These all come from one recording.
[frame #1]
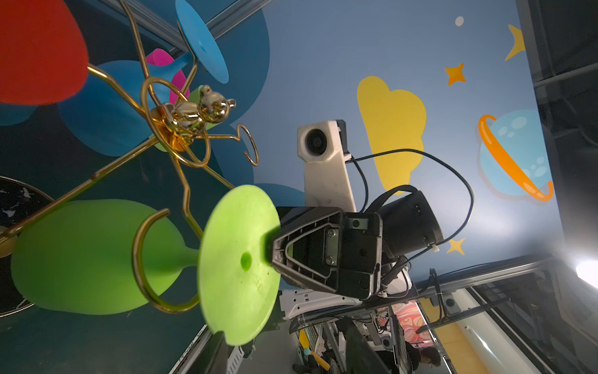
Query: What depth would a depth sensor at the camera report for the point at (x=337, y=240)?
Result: 18.6 centimeters.
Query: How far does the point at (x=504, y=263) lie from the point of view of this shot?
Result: 75.8 centimeters.
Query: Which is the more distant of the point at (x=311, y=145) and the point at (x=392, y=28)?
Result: The point at (x=392, y=28).
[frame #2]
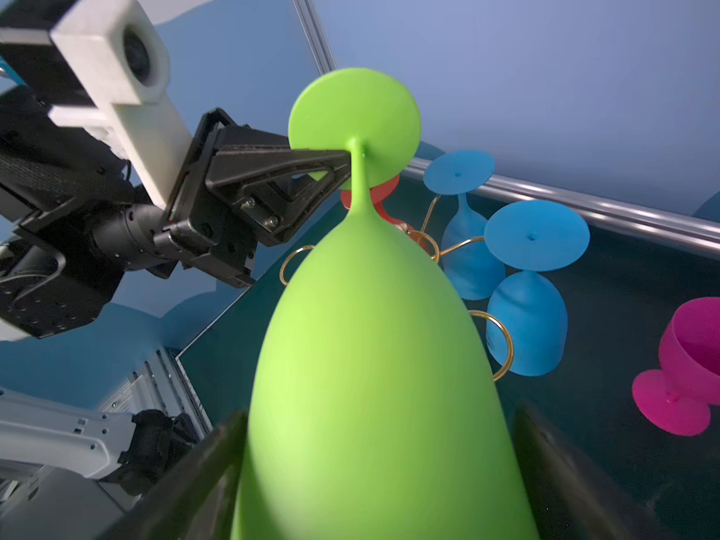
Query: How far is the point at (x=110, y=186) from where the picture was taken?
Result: 19.6 centimeters.
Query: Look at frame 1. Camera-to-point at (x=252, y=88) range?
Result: 79.6 centimeters.
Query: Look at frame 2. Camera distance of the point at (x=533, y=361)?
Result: 31.5 centimeters.
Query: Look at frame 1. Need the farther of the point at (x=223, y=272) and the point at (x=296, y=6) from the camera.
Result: The point at (x=296, y=6).
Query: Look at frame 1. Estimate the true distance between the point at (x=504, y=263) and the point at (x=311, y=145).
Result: 89.2 centimeters.
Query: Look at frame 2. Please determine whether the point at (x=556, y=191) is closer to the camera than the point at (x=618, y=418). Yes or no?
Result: No.
